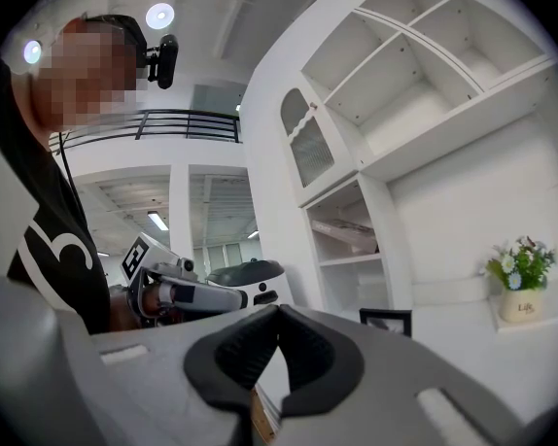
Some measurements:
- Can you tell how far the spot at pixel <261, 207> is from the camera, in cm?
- It's roughly 174.0 centimeters from the lens.
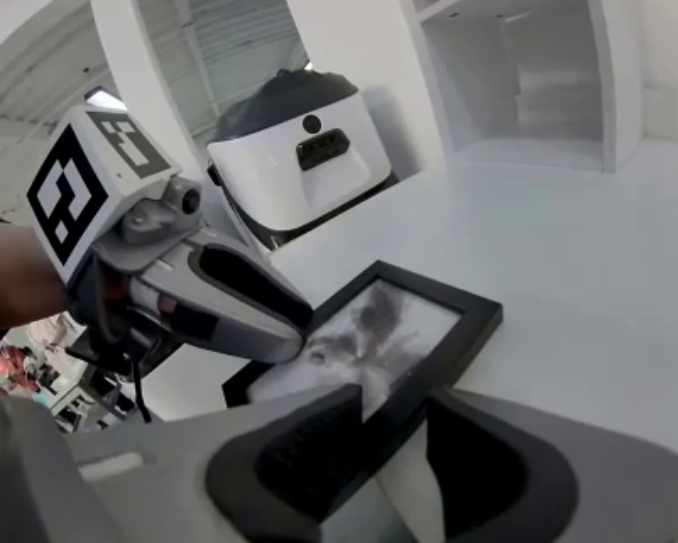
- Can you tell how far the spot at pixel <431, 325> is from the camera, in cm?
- It's roughly 13.6 centimeters from the lens.
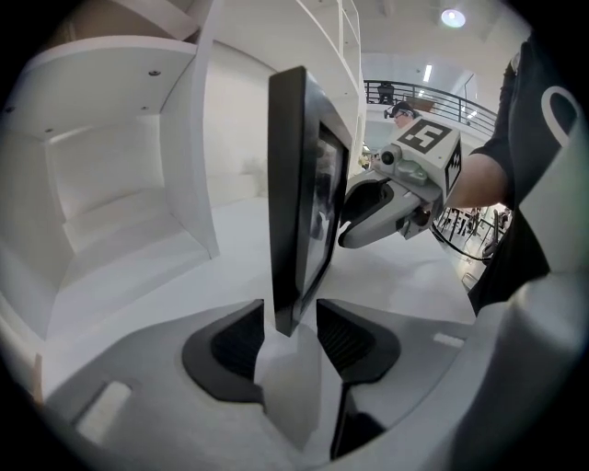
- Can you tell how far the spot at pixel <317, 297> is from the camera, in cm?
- It's roughly 14.4 centimeters from the lens.
